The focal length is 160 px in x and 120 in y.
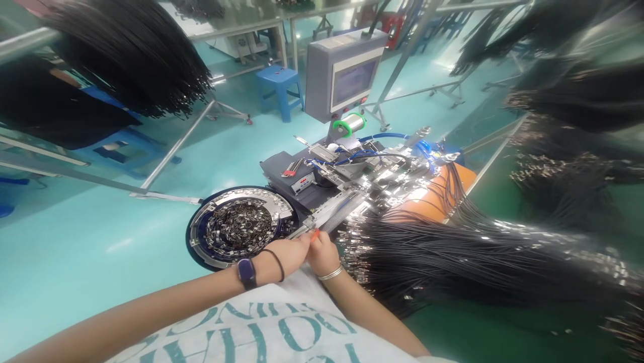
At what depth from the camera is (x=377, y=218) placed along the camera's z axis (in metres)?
0.494

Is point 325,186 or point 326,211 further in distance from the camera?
point 325,186

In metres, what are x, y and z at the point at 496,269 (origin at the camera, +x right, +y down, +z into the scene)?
(0.430, 0.280, 0.375)

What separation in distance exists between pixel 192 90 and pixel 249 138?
3.026 feet

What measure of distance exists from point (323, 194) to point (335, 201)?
0.164 m

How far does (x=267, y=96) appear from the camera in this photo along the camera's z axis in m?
1.558

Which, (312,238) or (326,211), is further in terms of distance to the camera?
(326,211)

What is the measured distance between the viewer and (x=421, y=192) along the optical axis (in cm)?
54.8

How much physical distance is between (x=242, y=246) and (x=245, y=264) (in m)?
0.267

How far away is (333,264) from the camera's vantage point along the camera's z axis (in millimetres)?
335

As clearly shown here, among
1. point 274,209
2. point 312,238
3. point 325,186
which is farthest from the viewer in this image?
point 325,186

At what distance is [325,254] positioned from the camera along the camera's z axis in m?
0.330

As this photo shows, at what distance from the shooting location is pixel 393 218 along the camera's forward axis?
19.63 inches

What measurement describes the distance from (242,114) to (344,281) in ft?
6.233

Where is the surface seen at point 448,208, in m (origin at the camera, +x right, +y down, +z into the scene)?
(0.446, 0.124, 0.531)

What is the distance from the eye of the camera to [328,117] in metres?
0.503

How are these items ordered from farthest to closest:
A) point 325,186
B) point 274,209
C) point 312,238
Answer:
point 325,186
point 274,209
point 312,238

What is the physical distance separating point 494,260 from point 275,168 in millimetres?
710

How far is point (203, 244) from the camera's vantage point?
1.360 ft

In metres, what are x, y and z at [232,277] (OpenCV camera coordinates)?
(-0.118, 0.182, 0.223)

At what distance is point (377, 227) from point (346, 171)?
0.251 meters

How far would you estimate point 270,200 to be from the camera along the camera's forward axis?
0.473 meters
